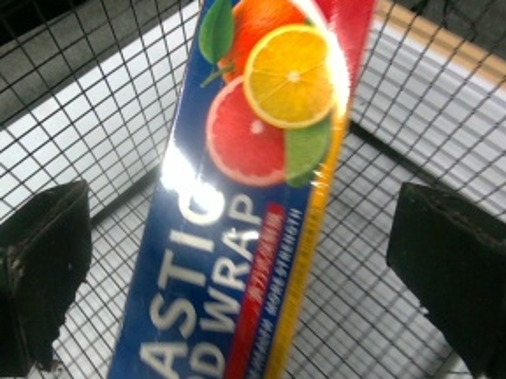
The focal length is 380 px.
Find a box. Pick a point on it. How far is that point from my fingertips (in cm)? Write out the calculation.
Where the fingertips would meet: pixel (231, 207), depth ≈ 11.2 cm
Box: pixel (252, 193), depth ≈ 11.3 cm
Ahead = object depth - fingertip depth = 11.3 - 11.2 = 0.1 cm
Right of the fingertips ≈ 0.6 cm
Down from the fingertips ≈ -0.4 cm
Total distance = √(ahead² + right² + down²) = √(0.1² + 0.6² + (-0.4)²) = 0.7 cm
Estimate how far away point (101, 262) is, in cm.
25.3
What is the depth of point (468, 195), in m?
0.247
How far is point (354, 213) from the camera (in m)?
0.251
